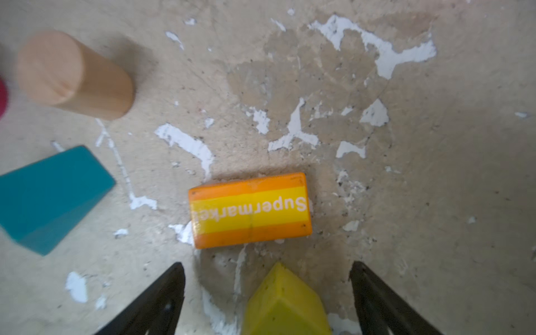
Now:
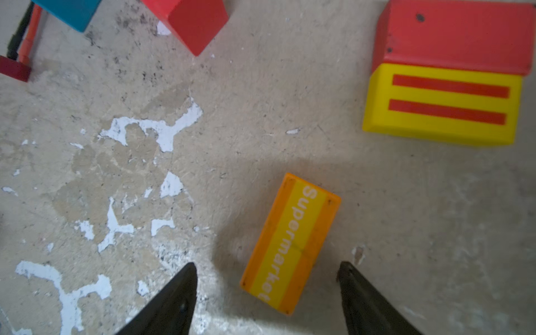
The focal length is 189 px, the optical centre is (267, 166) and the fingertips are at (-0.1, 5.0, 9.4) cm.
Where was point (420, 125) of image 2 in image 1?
out of view
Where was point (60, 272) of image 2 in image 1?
[213, 154]
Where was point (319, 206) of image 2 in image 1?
out of view
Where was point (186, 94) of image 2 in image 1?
[425, 28]
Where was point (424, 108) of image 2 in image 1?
out of view
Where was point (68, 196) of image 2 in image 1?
[249, 76]
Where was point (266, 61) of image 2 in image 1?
[521, 33]
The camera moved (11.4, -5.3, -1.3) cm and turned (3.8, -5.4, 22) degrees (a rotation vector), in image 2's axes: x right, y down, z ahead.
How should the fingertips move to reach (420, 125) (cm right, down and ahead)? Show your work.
In image 1: out of view, so can't triangulate
Estimated depth ≈ 8.4 cm
Right of the camera = (x - centre x) · depth / focal length = (420 - 267) · 8.4 / 189 = 6.8 cm
Down from the camera = (y - centre y) · depth / focal length = (125 - 166) · 8.4 / 189 = -1.8 cm
From the fingertips = (right, down, depth) - fingertips = (6.8, -1.8, 8.4) - (-0.1, 5.0, 9.4) = (6.9, -6.8, -1.0) cm
Would closing now pinch that exact spot? no
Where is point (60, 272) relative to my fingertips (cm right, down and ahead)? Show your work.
In image 1: (213, 154)
Lens distortion: small
Without the rotation = (213, 154) rotated by (-3.8, 5.4, -22) degrees = (233, 184)
Parallax in x = 233 - 60 = 173 px
Pixels from centre = 233 - 267 = -34 px
Depth = (focal length · move right - pixels from centre · move ahead) / parallax = (189 · 11.4 - (-34) · (-1.3)) / 173 = (2154.6 - 44.2) / 173 = 2110.4 / 173 = 12.2 cm
Right of the camera ≈ -13.4 cm
Down from the camera ≈ 6.5 cm
From the fingertips = (right, down, depth) - fingertips = (-13.4, 6.5, 12.2) - (-0.1, 5.0, 9.4) = (-13.3, 1.5, 2.8) cm
Would closing now pinch that exact spot? no
